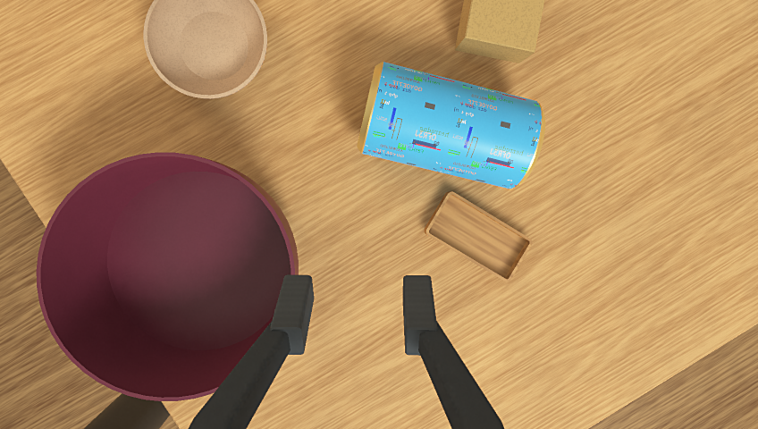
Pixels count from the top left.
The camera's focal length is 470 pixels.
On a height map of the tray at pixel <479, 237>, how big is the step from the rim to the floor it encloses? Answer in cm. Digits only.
0.8
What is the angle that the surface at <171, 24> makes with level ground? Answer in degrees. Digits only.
44
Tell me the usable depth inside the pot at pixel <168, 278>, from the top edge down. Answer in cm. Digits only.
6.8
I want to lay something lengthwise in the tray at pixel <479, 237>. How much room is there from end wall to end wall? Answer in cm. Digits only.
7.5
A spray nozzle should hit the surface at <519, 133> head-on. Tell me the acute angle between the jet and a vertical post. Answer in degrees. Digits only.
3
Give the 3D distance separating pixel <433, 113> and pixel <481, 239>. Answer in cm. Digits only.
12.2
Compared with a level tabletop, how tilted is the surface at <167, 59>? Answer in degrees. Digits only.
49
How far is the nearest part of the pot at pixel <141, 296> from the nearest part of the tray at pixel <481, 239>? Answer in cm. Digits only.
10.1
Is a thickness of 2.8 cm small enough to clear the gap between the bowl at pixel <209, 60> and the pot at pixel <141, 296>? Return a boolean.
true
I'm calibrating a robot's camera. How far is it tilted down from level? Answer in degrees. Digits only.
85
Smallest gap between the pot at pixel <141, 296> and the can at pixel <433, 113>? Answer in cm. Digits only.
7.0
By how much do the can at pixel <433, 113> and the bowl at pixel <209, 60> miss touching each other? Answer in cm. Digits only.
7.9
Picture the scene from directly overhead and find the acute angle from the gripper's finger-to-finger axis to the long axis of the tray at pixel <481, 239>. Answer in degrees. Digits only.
31
